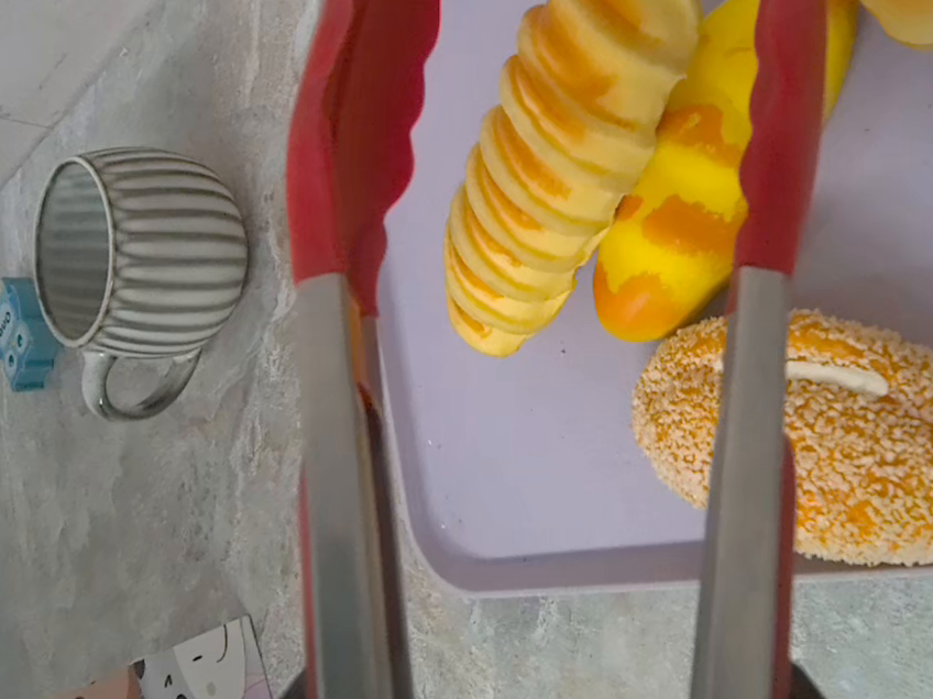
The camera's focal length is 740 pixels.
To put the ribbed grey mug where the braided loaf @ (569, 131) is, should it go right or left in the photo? right
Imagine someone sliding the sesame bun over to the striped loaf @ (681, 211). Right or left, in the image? left
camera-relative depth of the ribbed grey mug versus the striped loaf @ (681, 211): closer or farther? farther
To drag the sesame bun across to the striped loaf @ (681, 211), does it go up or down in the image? up
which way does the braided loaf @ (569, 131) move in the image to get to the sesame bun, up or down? down
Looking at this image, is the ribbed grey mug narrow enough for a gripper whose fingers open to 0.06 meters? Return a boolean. false
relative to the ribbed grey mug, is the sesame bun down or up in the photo down
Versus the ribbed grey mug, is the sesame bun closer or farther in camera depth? closer
